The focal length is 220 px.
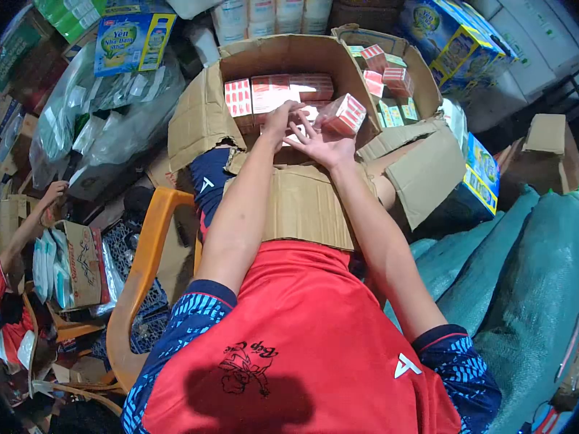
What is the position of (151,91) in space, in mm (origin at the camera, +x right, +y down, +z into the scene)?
(-489, -441, 582)

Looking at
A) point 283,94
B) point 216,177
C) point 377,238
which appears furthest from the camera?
point 283,94

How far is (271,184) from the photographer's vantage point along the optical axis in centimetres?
40.1

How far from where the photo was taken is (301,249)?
34.7 centimetres

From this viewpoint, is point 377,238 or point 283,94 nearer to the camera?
point 377,238

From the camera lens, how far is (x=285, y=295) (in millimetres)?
285

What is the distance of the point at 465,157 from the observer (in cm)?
54.8

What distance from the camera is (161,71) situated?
541 mm

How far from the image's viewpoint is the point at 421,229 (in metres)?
0.81

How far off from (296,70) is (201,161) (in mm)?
422

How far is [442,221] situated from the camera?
0.71m

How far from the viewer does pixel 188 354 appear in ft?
0.56

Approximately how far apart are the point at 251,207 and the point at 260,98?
39.0 cm

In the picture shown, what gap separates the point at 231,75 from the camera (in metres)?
0.56

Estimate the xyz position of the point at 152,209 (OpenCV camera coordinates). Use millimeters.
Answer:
(-273, -15, 385)

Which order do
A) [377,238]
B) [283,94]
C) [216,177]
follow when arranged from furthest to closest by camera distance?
1. [283,94]
2. [216,177]
3. [377,238]

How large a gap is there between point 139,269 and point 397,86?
35.83 inches

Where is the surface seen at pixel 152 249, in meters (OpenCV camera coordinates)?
(-0.267, 0.063, 0.371)

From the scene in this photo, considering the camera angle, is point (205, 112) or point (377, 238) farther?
point (205, 112)

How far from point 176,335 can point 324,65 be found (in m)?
0.76

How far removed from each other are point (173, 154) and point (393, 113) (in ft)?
2.31

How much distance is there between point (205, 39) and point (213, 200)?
749 mm
